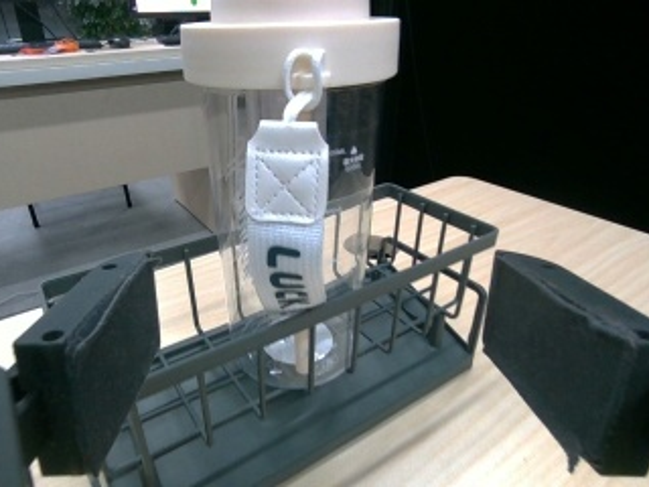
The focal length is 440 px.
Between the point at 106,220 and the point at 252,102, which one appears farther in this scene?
the point at 106,220

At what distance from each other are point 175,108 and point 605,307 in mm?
1579

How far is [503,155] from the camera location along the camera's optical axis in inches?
39.43

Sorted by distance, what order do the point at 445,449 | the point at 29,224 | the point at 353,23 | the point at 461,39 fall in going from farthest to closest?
the point at 29,224
the point at 461,39
the point at 445,449
the point at 353,23

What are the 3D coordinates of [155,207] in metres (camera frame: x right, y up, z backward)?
(-0.833, 0.174, -2.096)

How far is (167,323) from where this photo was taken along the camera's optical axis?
1.131 ft

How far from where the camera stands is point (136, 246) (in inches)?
69.37

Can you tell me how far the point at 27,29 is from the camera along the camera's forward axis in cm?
154.5

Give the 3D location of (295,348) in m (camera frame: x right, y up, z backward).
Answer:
(-0.015, -0.050, -0.212)

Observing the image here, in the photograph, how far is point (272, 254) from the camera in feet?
0.485

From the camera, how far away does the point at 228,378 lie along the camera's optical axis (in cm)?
25.6

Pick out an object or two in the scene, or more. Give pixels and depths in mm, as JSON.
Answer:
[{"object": "white lid", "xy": [291, 37], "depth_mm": 140}, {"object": "white strap", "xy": [286, 234], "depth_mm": 144}]

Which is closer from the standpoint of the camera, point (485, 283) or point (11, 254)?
point (485, 283)

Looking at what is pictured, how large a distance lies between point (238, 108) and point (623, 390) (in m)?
0.135

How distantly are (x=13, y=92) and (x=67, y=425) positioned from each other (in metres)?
1.488

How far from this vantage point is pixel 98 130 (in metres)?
1.358

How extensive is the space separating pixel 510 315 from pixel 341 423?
183 millimetres

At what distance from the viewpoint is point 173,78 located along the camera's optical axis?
4.692ft
